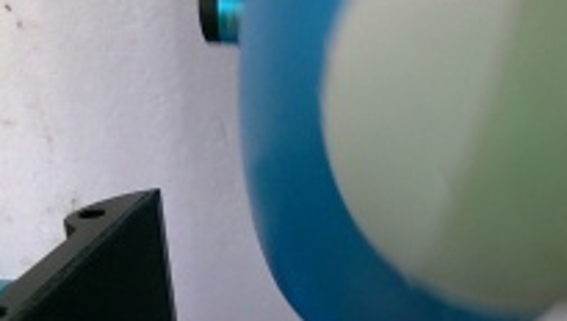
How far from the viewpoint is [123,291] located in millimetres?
90

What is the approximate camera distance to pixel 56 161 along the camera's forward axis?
0.301m

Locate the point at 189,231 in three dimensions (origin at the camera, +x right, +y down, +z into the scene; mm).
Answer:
(-45, 35, 304)

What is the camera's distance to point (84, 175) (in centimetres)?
30.1

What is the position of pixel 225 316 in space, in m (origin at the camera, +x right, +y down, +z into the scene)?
(-0.029, 0.081, 0.315)

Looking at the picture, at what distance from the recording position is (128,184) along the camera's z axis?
300 millimetres

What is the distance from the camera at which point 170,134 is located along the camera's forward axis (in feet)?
0.960

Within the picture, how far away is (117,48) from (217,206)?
84 mm

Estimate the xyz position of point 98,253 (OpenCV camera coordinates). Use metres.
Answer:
(-0.024, 0.013, 0.084)

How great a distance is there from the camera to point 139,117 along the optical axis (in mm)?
292

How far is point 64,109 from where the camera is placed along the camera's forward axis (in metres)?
0.294

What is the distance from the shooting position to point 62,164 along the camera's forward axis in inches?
11.84

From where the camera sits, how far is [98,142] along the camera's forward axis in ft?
0.973
